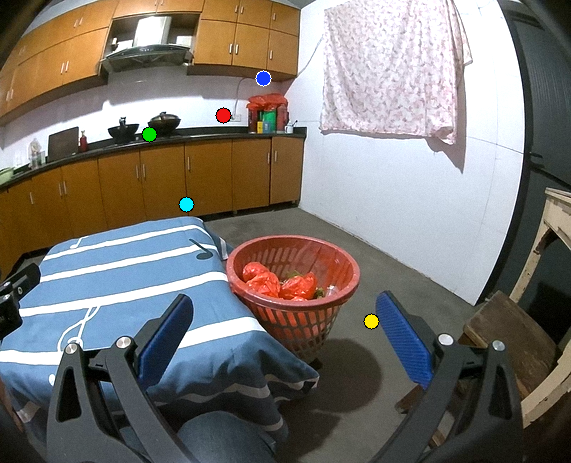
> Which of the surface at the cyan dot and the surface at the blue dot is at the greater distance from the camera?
surface at the blue dot
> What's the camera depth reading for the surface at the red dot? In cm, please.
203
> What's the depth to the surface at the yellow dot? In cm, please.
90
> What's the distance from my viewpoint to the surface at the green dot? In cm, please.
150
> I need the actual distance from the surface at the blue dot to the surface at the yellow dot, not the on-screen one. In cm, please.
248
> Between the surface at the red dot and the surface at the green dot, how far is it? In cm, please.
84
